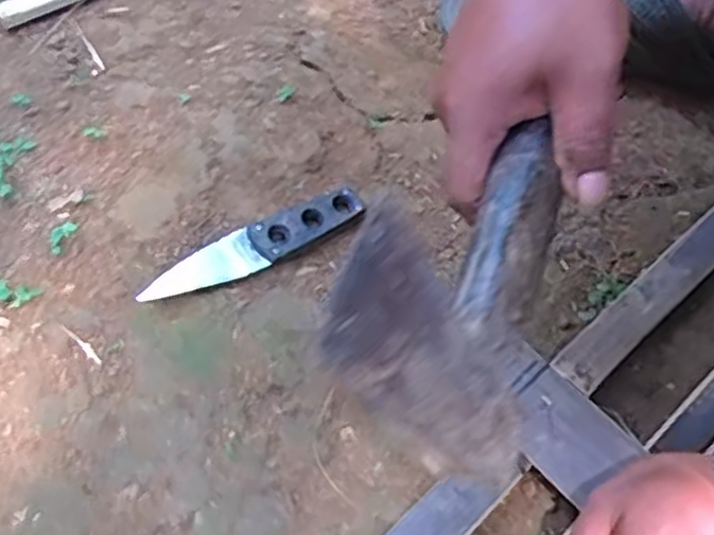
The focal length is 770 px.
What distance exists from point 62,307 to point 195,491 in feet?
0.454

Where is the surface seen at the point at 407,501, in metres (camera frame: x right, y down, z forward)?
(0.027, 0.126, 0.420)

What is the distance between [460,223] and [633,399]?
152mm

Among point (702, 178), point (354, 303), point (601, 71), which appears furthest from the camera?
point (702, 178)

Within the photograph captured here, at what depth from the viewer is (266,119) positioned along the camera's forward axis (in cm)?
52.1

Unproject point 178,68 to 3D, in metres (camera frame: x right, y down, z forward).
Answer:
(-0.131, -0.146, 0.549)

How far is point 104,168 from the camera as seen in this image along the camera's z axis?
1.623 ft

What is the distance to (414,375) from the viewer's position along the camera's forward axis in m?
0.261

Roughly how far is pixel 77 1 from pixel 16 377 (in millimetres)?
312

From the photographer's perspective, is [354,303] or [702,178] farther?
[702,178]

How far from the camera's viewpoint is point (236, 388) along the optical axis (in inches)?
16.81

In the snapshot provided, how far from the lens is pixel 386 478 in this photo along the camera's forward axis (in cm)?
42.5

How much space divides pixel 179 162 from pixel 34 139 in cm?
10.5

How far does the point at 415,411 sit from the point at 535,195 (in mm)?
117

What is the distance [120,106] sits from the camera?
0.521m

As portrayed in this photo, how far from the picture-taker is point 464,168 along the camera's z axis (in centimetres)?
34.0

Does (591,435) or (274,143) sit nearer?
(591,435)

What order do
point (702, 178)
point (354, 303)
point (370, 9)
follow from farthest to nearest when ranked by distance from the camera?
point (370, 9) → point (702, 178) → point (354, 303)

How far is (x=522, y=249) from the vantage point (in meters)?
0.319

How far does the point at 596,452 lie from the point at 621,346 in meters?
0.075

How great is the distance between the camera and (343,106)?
0.555m

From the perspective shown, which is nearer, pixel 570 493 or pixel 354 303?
pixel 354 303

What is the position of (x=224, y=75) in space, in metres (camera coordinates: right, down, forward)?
(-0.096, -0.139, 0.544)
